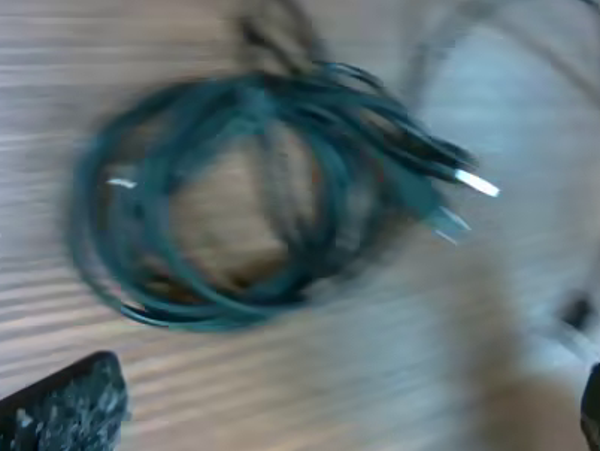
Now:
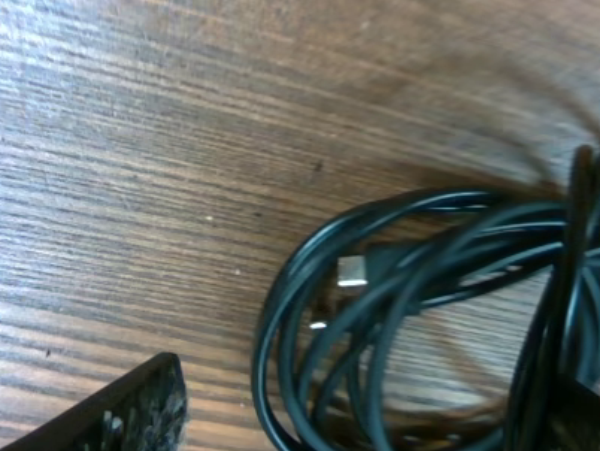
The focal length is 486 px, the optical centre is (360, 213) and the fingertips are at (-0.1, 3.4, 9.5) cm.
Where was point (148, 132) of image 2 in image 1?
out of view
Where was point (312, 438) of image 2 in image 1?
[153, 302]
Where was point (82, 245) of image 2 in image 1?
out of view
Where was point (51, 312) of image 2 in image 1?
out of view
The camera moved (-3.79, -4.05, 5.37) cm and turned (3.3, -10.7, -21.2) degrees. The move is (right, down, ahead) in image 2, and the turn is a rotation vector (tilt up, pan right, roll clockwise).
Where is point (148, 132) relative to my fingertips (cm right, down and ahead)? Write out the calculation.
In image 1: out of view, so can't triangulate
Estimated depth: about 10.7 cm
Right of the camera = (x - centre x) * depth / focal length = (148 - 360) * 10.7 / 486 = -4.7 cm
Down from the camera = (y - centre y) * depth / focal length = (132 - 213) * 10.7 / 486 = -1.8 cm
From the fingertips = (right, down, depth) - fingertips = (-4.7, -1.8, 10.7) - (-0.1, 3.4, 9.5) = (-4.6, -5.2, 1.2) cm
Between the fingers? no
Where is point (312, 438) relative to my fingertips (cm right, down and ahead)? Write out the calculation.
In image 1: (153, 302)
Lens distortion: small
With the camera's turn undone = (153, 302) rotated by (-3.3, 10.7, 21.2) degrees = (229, 263)
Disparity in y = 263 - 438 = -175 px
Pixels from centre = 263 - 213 = 50 px
Depth = (focal length * move down - pixels from centre * move ahead) / disparity = (486 * (-4.05) - 50 * 5.37) / (-175) = (-1968.3 - 268.5) / (-175) = -2236.8 / (-175) = 12.8 cm
Right of the camera = (x - centre x) * depth / focal length = (312 - 360) * 12.8 / 486 = -1.3 cm
Down from the camera = (y - centre y) * depth / focal length = (438 - 213) * 12.8 / 486 = 5.9 cm
From the fingertips = (right, down, depth) - fingertips = (-1.3, 5.9, 12.8) - (-0.1, 3.4, 9.5) = (-1.2, 2.5, 3.3) cm
Between the fingers? no
